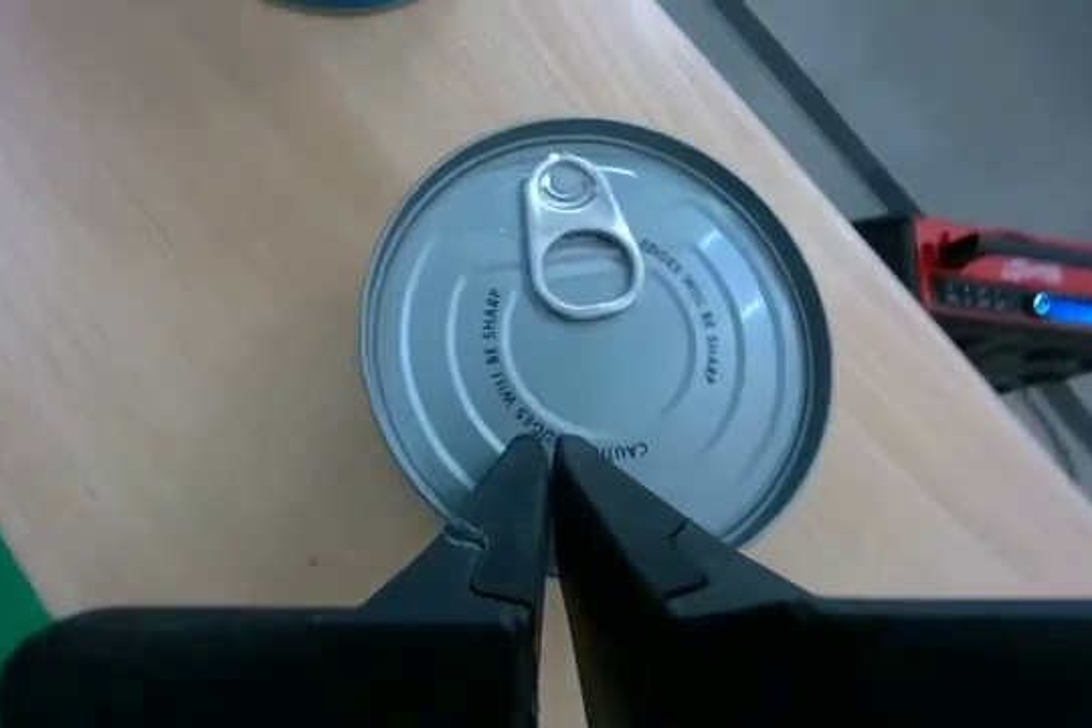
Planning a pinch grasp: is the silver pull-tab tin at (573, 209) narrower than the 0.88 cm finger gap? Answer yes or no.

no

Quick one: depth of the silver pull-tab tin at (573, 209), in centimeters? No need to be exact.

13 cm

